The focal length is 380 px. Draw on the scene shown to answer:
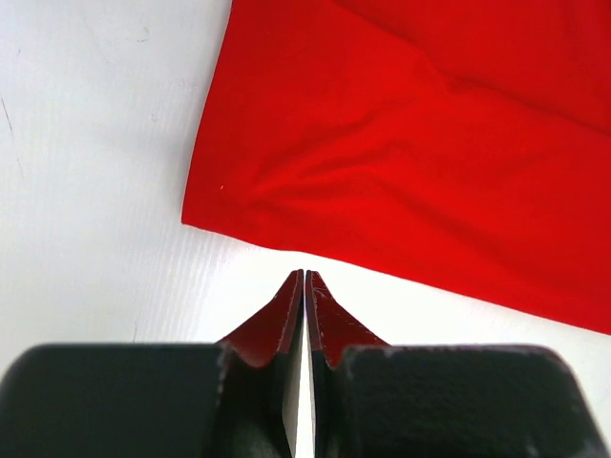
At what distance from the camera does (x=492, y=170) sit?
23.8 centimetres

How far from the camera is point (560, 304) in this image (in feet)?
0.894

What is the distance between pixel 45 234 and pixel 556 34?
0.326 metres

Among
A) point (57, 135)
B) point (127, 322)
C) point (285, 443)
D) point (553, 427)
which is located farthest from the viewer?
point (127, 322)

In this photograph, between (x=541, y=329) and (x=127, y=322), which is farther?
(x=541, y=329)

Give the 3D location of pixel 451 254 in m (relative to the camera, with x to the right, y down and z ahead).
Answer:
(0.097, 0.013, 0.252)

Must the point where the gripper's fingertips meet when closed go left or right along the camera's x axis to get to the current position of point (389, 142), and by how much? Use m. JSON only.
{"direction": "right", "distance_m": 0.052}

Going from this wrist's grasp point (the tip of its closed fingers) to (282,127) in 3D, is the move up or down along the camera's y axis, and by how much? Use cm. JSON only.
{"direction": "up", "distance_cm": 8.0}

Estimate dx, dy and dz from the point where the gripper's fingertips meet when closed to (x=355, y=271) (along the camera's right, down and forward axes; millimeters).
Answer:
(34, 7, 101)

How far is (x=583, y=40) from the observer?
22.0cm

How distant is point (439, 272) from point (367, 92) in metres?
0.128

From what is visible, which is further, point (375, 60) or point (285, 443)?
point (375, 60)

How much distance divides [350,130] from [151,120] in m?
0.115

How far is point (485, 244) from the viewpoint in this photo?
0.828ft

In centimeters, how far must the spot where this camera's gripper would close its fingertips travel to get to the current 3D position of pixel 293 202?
9.1

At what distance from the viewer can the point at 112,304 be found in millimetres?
241

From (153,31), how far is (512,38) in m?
0.203

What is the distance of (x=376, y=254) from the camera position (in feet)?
0.811

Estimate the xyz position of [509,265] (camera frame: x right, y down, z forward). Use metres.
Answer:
(0.140, 0.021, 0.259)

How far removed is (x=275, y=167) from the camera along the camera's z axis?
22.5 centimetres

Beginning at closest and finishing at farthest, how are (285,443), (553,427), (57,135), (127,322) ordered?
(553,427), (285,443), (57,135), (127,322)

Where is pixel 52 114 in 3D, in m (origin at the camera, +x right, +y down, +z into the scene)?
(-0.141, -0.067, 0.205)

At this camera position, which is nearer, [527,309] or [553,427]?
[553,427]

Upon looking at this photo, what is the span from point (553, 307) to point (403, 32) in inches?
8.63

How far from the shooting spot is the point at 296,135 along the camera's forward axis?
0.220 meters

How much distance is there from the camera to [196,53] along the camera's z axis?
0.203 metres

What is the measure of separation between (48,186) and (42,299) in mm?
74
